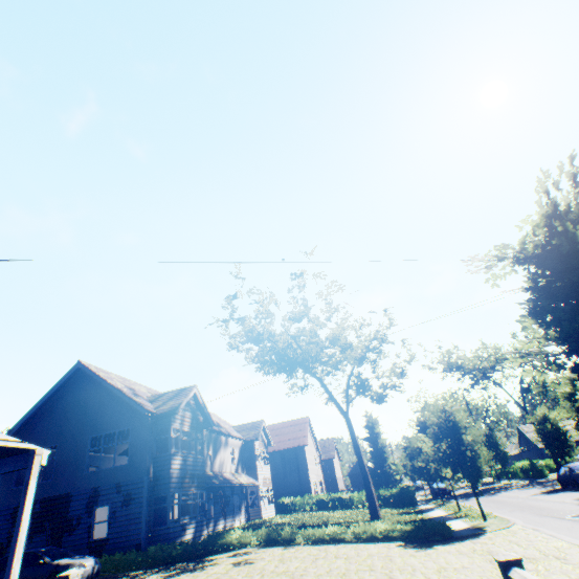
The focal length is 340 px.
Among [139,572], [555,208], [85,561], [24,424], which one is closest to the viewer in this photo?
[555,208]

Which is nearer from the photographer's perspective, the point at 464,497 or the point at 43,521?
the point at 43,521

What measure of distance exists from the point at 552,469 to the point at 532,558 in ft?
165

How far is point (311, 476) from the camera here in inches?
1656

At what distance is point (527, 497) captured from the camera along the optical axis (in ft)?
80.4

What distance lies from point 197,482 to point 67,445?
26.8 feet

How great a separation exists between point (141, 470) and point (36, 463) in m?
10.8

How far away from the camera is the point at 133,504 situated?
1729 centimetres

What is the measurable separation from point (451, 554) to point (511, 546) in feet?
6.80

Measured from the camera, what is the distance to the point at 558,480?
26.5 meters

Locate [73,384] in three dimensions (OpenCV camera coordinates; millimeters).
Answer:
(-14415, 6496, 21995)

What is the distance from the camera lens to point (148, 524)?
1692 cm

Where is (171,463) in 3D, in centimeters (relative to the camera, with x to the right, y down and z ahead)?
(-667, 989, 1841)

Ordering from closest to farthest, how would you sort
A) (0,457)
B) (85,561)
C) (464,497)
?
(0,457)
(85,561)
(464,497)

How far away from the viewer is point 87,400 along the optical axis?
69.3ft

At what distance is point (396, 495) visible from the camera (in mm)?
34884

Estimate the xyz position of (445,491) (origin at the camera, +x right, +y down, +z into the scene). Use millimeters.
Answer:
(17819, 23360, 37614)

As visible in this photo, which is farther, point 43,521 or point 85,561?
point 43,521

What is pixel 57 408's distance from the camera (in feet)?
70.1

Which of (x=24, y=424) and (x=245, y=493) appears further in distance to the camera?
(x=245, y=493)

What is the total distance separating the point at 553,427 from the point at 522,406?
852 inches

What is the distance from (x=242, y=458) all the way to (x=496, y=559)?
2760 cm

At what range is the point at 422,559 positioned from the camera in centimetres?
1136
